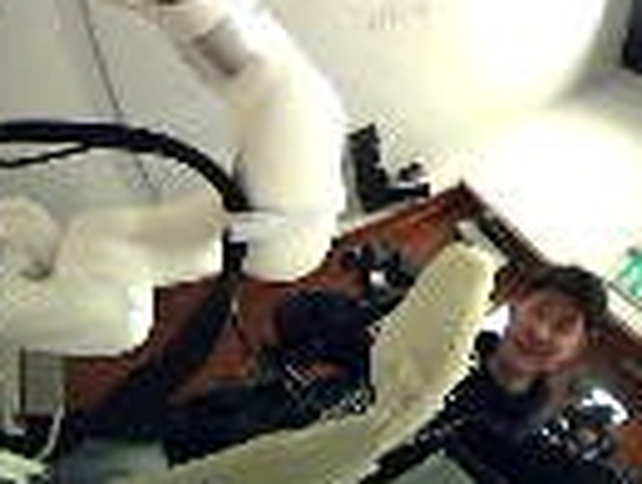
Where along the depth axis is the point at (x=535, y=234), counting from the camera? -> about 1.51 m
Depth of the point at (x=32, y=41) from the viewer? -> about 0.89 m
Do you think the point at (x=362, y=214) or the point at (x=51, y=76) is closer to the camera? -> the point at (x=51, y=76)
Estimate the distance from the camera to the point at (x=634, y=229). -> about 1.41 m
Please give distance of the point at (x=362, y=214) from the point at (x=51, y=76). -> about 1.29 m
